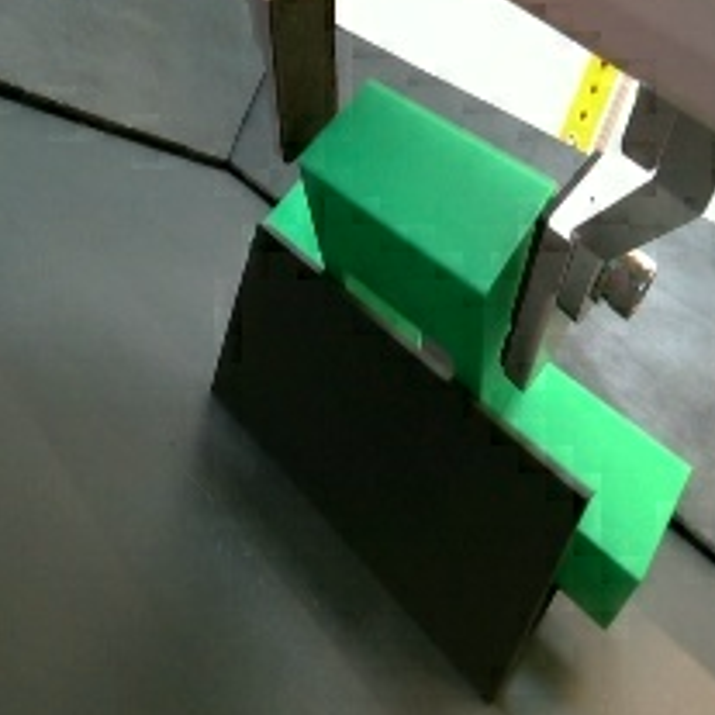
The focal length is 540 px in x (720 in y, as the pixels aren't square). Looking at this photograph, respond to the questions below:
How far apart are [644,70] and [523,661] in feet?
0.45

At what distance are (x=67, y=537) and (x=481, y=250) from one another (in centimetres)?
10.3

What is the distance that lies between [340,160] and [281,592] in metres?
0.09

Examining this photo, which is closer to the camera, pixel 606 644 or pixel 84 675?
pixel 84 675

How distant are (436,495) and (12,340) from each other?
5.09 inches

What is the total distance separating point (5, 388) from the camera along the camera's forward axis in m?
0.14

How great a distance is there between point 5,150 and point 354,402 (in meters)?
0.24

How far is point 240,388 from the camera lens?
0.19 m

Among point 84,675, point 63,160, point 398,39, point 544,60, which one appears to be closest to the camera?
point 84,675

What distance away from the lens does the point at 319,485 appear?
0.17 metres

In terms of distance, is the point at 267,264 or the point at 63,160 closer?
the point at 267,264

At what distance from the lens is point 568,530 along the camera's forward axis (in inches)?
5.03

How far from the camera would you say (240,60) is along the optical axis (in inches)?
21.13

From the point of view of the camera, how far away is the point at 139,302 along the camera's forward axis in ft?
0.72

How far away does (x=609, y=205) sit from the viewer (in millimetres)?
91

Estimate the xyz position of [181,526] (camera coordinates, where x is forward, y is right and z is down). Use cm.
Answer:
(13.6, -4.4, 3.2)

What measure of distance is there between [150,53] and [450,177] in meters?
0.40

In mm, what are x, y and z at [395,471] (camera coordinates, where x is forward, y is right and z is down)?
(154, 11, 24)

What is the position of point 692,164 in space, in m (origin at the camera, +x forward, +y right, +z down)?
(0.080, 0.051, -0.022)

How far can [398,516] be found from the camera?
0.15m

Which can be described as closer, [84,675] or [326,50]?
[84,675]

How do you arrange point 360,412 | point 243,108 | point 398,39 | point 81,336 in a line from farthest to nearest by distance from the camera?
point 398,39 → point 243,108 → point 81,336 → point 360,412

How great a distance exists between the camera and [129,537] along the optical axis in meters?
0.13
